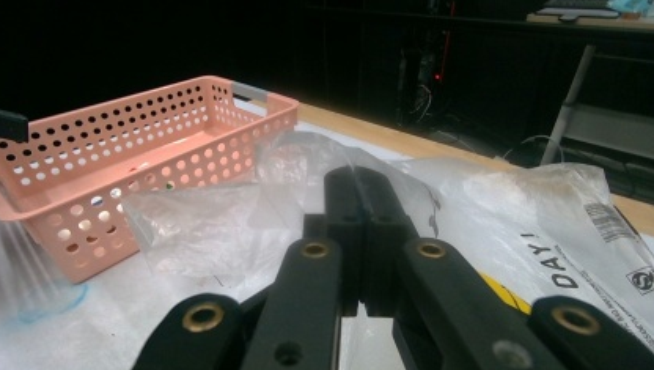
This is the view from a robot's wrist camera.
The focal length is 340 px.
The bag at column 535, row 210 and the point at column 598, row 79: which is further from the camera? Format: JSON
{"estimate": "point at column 598, row 79"}
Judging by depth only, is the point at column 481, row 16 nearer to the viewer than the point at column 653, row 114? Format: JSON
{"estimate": false}
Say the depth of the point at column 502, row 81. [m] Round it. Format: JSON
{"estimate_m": 1.8}
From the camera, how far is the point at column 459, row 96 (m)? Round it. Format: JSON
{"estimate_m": 2.0}
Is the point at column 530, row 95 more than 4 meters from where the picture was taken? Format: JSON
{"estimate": false}
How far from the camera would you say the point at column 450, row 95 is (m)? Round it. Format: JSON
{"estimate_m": 2.1}
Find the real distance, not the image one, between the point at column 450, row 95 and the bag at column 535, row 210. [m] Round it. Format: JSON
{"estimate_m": 2.0}
